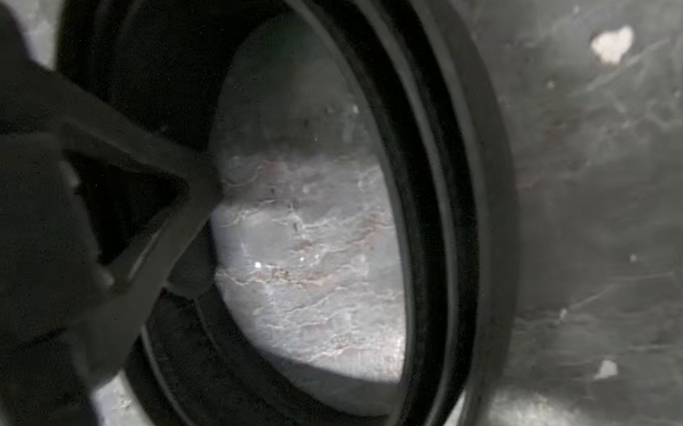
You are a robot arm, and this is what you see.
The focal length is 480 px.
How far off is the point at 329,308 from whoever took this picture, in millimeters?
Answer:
156 mm
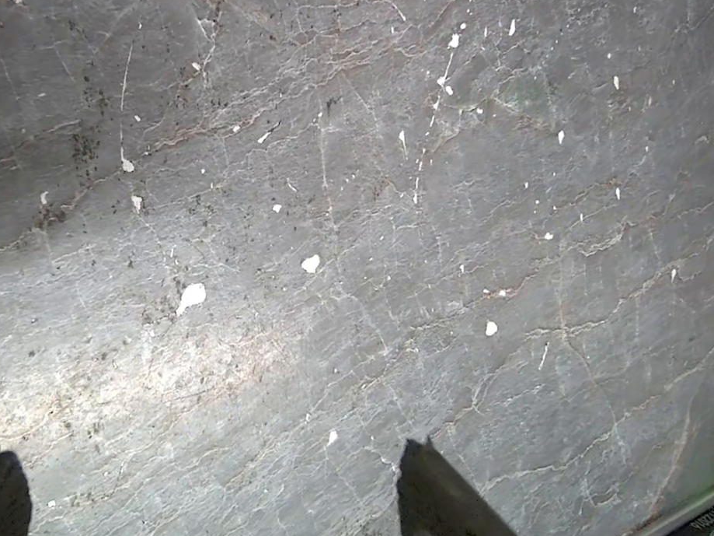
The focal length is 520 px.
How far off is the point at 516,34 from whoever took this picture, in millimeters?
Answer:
263 mm
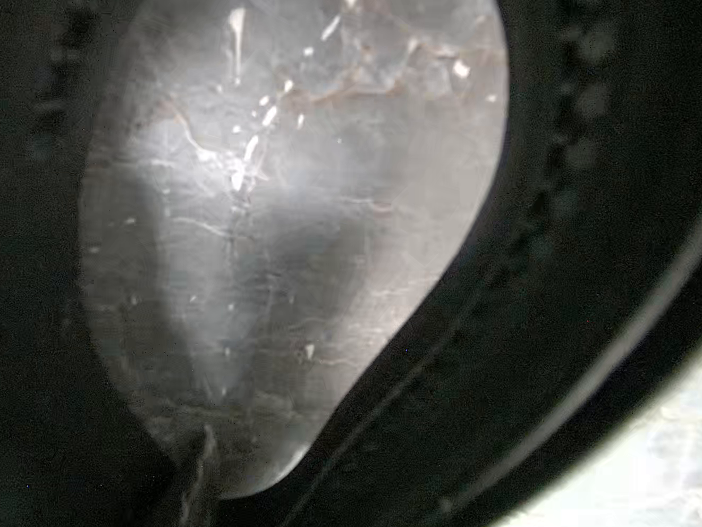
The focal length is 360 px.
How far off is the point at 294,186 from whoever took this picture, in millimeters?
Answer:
74 mm
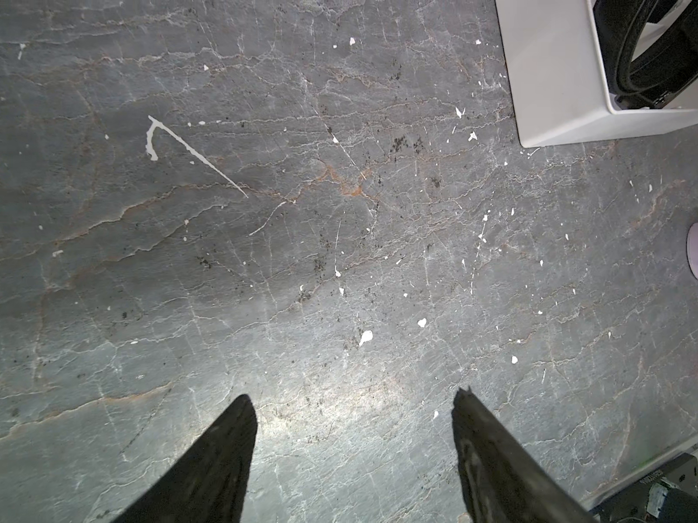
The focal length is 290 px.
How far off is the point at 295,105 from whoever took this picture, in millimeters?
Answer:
210 mm
